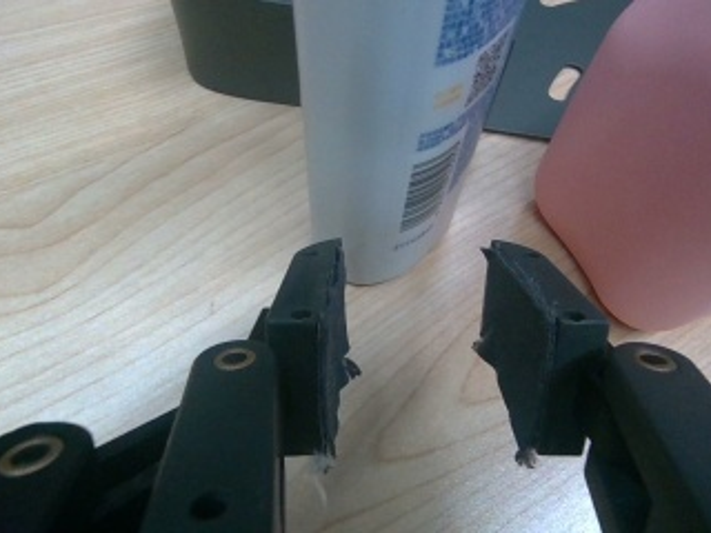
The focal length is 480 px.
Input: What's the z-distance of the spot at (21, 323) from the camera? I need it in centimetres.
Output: 13.6 cm.
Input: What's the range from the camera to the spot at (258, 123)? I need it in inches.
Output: 7.0 in.
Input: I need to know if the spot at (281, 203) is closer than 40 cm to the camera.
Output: Yes.
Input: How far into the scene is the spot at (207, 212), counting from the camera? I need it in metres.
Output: 0.156 m.
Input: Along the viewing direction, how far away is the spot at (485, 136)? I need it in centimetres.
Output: 17.7 cm.
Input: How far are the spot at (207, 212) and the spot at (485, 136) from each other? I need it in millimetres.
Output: 103 mm.
